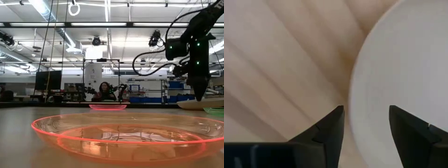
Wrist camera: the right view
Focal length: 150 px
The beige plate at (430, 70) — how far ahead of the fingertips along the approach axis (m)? 0.081 meters
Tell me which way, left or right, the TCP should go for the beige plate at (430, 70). Right
